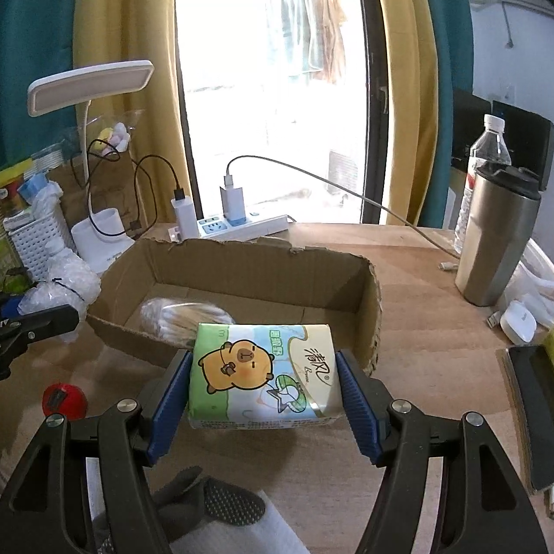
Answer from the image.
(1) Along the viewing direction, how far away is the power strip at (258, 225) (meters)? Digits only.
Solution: 0.41
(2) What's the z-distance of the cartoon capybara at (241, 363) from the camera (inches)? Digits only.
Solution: 4
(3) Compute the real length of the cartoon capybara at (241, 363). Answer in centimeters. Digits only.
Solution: 3
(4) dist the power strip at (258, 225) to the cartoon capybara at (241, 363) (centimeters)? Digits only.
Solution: 33
